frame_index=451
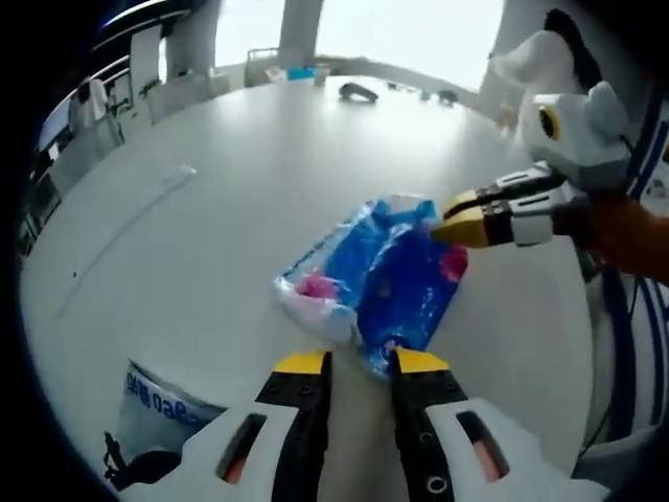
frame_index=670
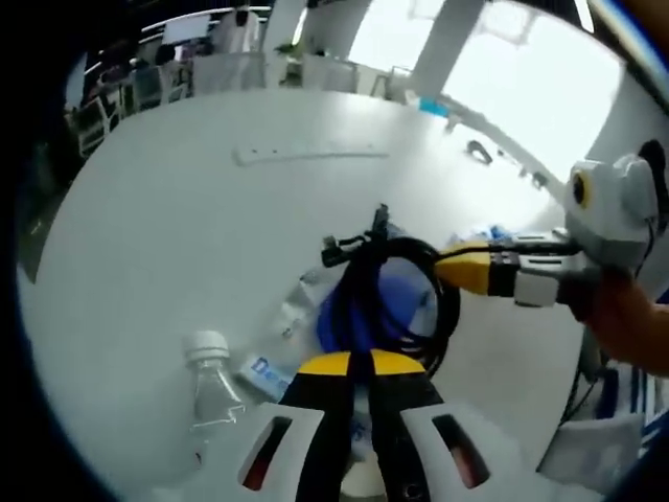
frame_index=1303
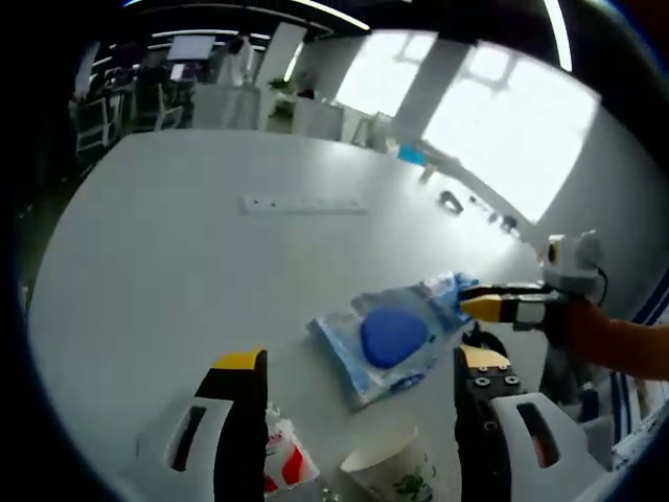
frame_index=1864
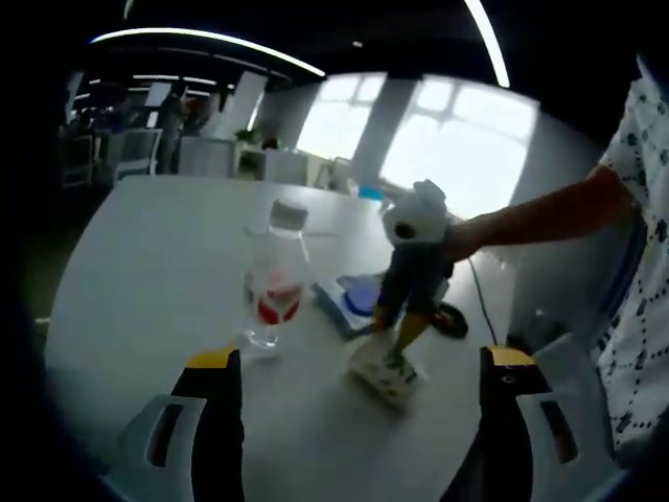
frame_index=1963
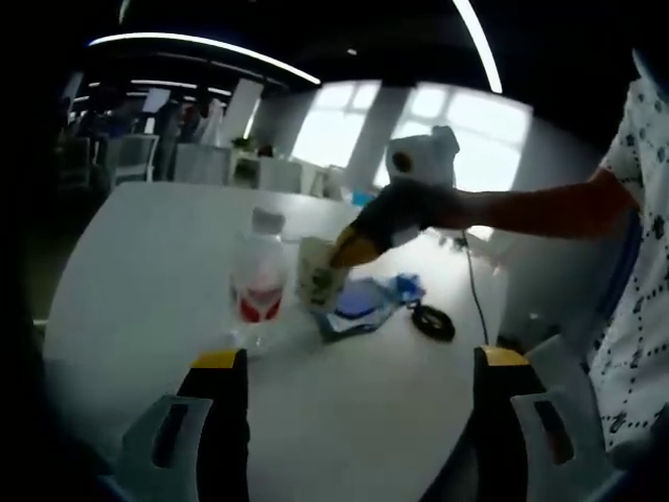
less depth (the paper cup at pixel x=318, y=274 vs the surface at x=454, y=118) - the paper cup at pixel x=318, y=274
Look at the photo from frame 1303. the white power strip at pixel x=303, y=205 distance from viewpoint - 431 mm
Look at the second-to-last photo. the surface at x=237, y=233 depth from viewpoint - 461 mm
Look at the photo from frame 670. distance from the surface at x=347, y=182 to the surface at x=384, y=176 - 80 mm
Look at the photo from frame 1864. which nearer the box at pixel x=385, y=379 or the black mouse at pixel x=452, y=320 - the box
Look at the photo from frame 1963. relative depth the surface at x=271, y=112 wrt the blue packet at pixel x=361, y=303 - 3946 mm
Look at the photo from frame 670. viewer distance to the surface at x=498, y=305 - 250 mm
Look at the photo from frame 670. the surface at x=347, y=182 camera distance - 315 mm
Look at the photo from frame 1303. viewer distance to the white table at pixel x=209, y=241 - 269 mm
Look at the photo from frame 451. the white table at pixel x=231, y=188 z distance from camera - 215 mm
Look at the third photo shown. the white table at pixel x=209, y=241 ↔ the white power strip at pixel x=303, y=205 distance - 209 mm
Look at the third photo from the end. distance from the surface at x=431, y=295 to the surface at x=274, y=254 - 249 mm
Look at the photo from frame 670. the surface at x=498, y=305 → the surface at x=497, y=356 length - 75 mm
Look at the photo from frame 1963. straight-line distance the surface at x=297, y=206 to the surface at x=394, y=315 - 714 mm
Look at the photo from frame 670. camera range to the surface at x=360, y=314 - 128 mm
